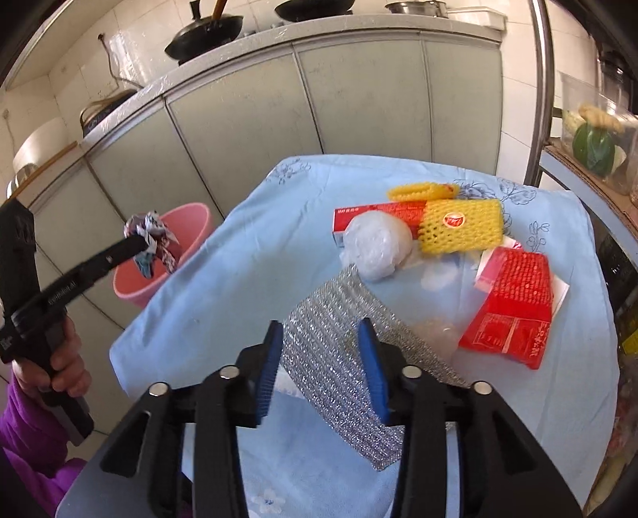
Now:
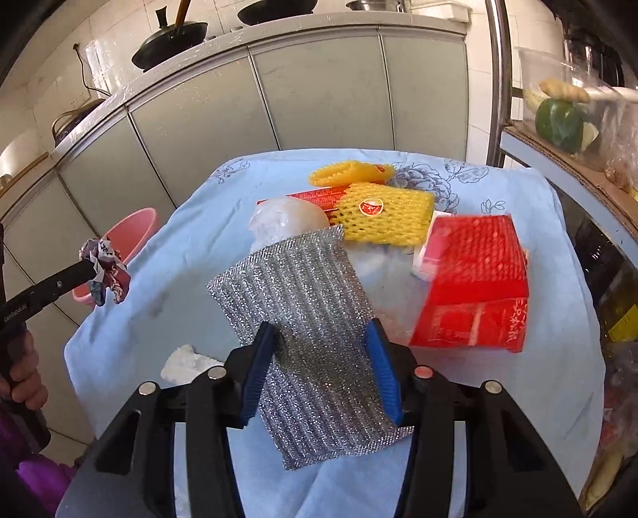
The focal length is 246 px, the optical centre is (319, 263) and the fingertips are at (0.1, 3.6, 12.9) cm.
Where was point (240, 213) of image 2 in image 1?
[309, 216]
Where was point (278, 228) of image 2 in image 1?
[377, 243]
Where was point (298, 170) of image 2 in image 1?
[364, 178]
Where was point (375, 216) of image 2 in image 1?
[459, 227]
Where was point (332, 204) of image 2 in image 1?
[411, 219]
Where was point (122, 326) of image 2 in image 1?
[183, 328]
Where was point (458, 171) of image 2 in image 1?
[511, 193]
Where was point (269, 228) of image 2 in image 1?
[367, 241]
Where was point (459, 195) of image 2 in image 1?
[512, 215]
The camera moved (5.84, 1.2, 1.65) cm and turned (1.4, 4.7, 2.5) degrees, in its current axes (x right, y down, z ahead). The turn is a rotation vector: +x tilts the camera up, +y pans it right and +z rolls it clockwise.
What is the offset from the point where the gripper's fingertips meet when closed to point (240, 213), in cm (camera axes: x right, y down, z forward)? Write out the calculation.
Match in image 1: (309, 216)
Lens distortion: too large to triangulate
Depth by eye: about 28.9 cm
Right of the camera: about -9.8 cm
Down from the camera: about -6.1 cm
From the fingertips = (right, down, depth) - fingertips = (-9.8, -6.1, 28.9) - (0.1, 3.6, 12.9) = (-9.9, -9.7, 16.0) cm
If I closed now, would that point be between the fingertips? no
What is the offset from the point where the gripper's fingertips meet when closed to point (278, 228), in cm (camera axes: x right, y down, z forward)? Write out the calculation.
Match in image 1: (377, 243)
Lens distortion: small
With the camera's turn undone = (377, 243) rotated by (-1.4, -4.7, -2.5) degrees = (355, 247)
Shift in x = 355 - 278 = 77 px
Pixels from centre = 355 - 319 = 36 px
Depth = (focal length * move right - pixels from centre * move ahead) / shift = (246 * 5.84 - 36 * 1.65) / 77 = (1436.64 - 59.4) / 77 = 1377.24 / 77 = 17.9 cm
Right of the camera = (x - centre x) * depth / focal length = (278 - 319) * 17.9 / 246 = -3.0 cm
Down from the camera = (y - centre y) * depth / focal length = (228 - 263) * 17.9 / 246 = -2.5 cm
From the fingertips = (right, down, depth) - fingertips = (-3.0, -2.5, 17.9) - (0.1, 3.6, 12.9) = (-3.1, -6.1, 5.0) cm
If I closed now, would that point be between the fingertips? no
